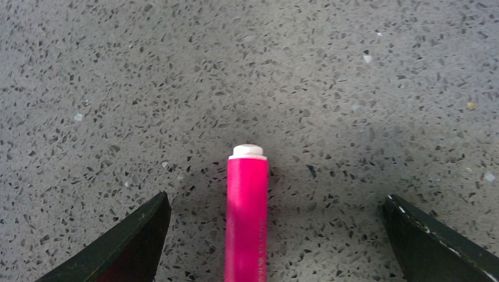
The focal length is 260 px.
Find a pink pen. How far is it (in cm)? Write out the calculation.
Position in the image: (246, 170)
Opposite edges: (227, 212), (267, 213)
Size in pixels = √((267 − 227)² + (213 − 212)²) = 40 px
True size ≈ 1.5 cm
Distance = focal length × true size / size in pixels = 260 × 1.5 / 40 = 9.8 cm
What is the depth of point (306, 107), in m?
0.11
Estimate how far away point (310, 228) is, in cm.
10.3
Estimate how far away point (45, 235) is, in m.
0.11
